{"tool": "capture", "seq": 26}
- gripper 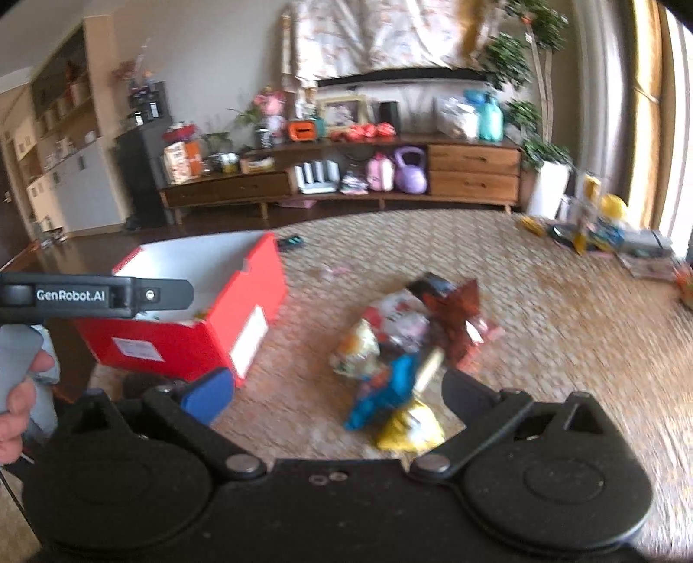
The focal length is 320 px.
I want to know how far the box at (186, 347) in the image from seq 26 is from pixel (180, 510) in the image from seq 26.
about 1.0 ft
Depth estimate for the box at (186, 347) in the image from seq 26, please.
about 1.1 ft
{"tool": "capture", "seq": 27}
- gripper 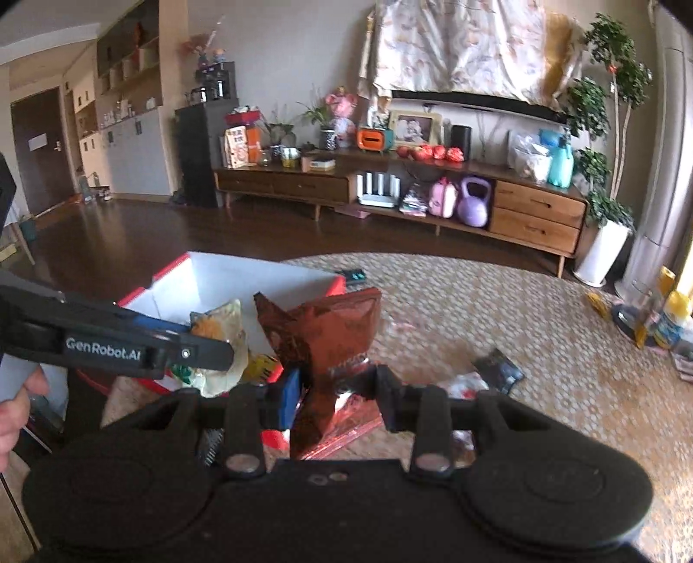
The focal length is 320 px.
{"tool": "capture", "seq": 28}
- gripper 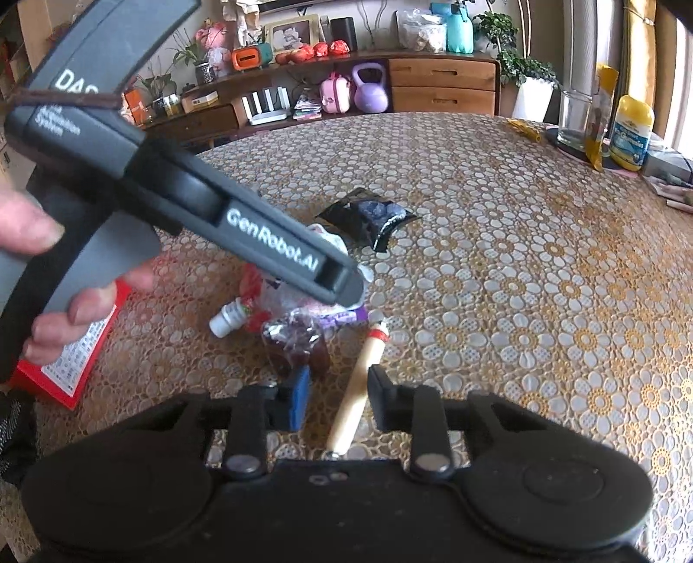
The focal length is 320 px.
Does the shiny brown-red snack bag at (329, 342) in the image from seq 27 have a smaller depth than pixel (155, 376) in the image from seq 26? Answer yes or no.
yes
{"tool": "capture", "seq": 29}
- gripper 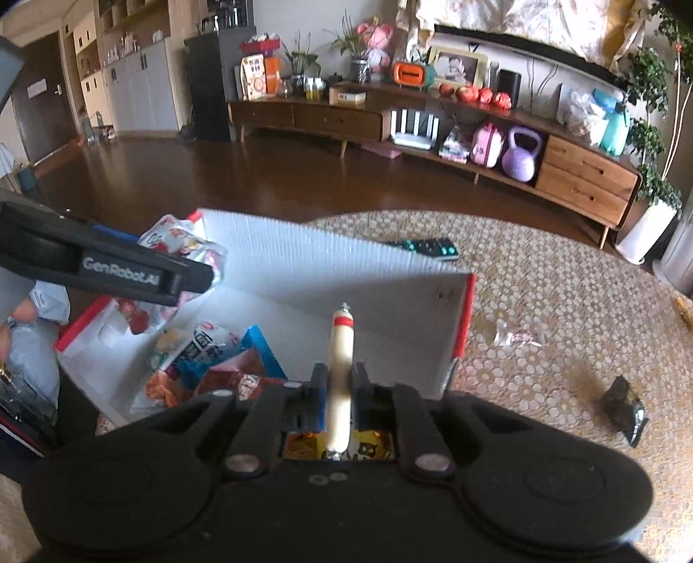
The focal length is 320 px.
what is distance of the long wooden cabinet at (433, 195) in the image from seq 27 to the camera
about 5.5 ft
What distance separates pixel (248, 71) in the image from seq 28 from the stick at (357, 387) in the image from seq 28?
about 6.1 ft
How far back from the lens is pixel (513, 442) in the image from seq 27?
about 0.2 ft
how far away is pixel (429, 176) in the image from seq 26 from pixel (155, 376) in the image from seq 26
about 5.4 ft
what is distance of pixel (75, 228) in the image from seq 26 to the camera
about 9.6 ft
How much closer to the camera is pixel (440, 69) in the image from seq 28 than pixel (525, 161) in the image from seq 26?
0.8 ft
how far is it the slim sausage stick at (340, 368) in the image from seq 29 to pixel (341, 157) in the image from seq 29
about 6.4 ft
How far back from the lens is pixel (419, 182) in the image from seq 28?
about 1.0 ft
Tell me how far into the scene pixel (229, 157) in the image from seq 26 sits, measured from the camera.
about 6.7 ft
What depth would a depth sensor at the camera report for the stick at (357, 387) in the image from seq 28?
about 0.5 ft
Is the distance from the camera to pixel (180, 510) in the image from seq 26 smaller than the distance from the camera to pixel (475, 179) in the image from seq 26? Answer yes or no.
yes
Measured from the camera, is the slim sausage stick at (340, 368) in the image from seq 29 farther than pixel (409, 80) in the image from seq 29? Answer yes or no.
no
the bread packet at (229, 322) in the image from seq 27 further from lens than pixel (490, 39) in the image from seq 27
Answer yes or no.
no
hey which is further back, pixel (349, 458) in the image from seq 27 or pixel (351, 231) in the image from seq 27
pixel (351, 231) in the image from seq 27
